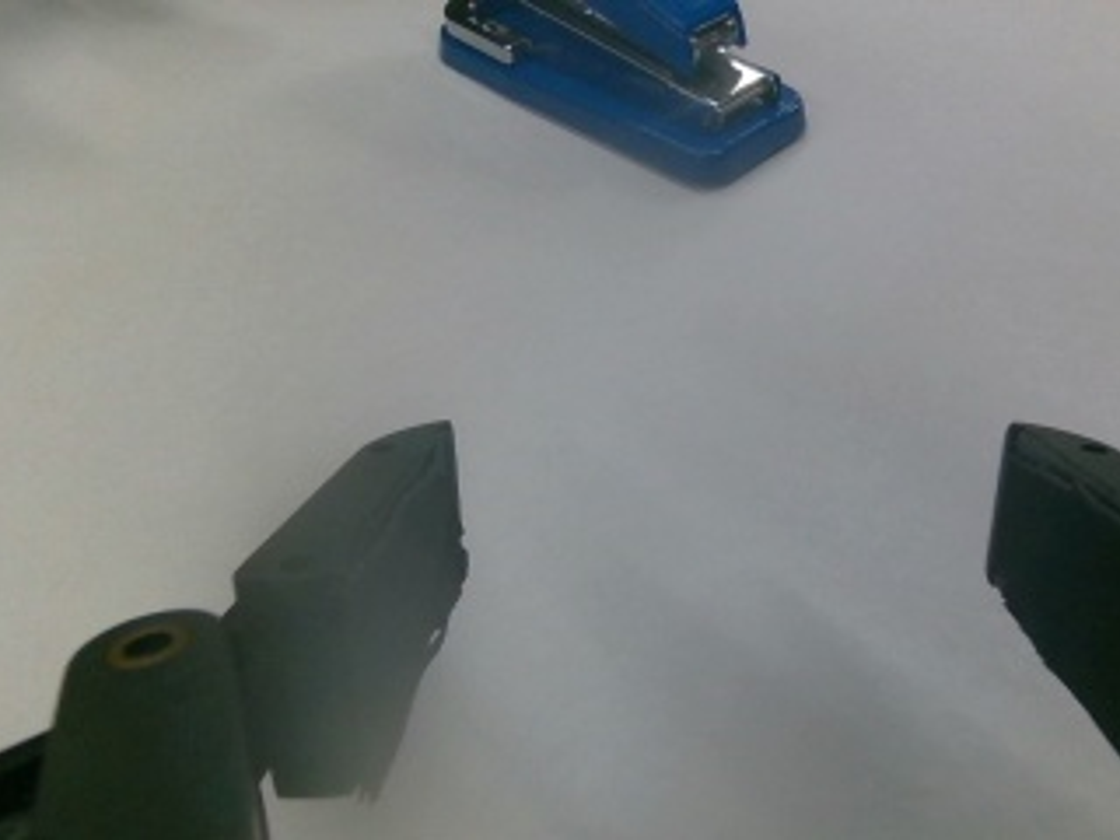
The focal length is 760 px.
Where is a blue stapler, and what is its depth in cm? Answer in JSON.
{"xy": [624, 64], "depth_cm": 22.7}
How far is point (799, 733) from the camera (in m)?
0.126
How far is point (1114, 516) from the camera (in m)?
0.075
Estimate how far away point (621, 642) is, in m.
0.137
